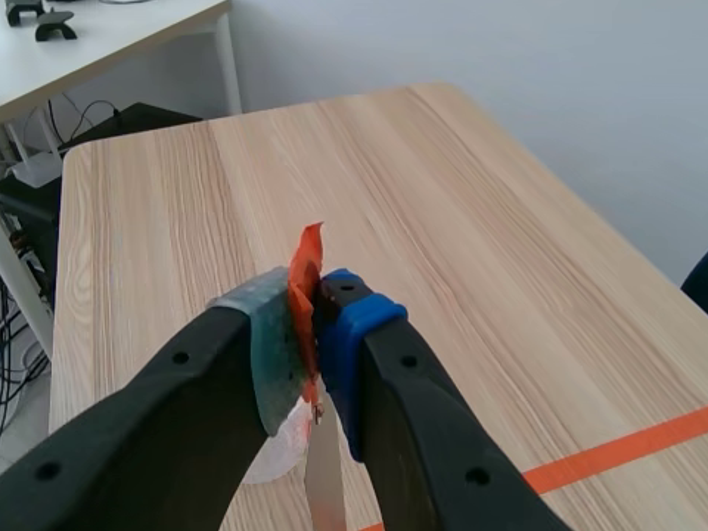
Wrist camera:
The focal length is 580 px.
**Which is farther out, pixel x=664, y=30 or pixel x=413, y=55?**
Pixel x=413, y=55 is the more distant one.

**camera to pixel x=244, y=86 distance pls
Roughly is fine.**
I'd estimate 1437 millimetres.

**If you measured from the camera, would pixel x=660, y=173 or pixel x=683, y=332 be closer?**
Pixel x=683, y=332 is nearer the lens.

**Could you check if pixel x=78, y=468 is closer to the camera than 32 millimetres? (yes/no)**
No.

**Depth of pixel x=518, y=247 from the viewer? Roughly is fine.**
It's roughly 631 millimetres from the lens.

**need distance pixel x=78, y=468 to pixel x=683, y=332
Roughly is fine.**
Roughly 577 millimetres.

